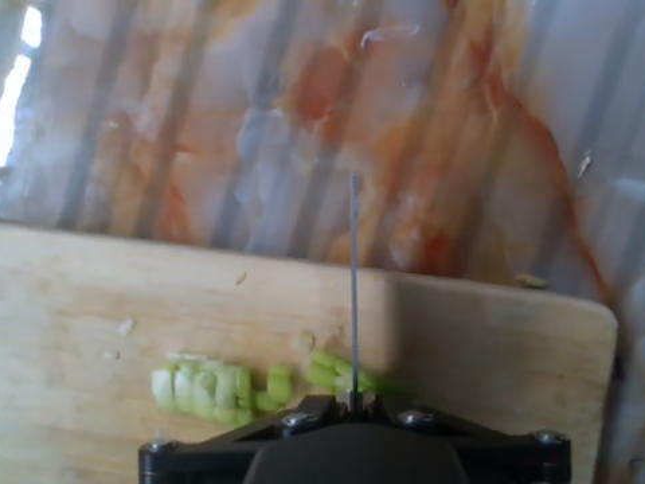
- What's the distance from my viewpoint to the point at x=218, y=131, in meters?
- roughly 0.314 meters
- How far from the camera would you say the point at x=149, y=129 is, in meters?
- roughly 0.319 meters
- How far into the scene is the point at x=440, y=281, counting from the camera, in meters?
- roughly 0.291 meters
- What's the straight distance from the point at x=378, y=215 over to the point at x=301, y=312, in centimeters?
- roughly 6.2 centimeters
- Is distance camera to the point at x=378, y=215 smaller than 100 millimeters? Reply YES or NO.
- NO
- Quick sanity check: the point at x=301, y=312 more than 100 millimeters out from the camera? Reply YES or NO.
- YES
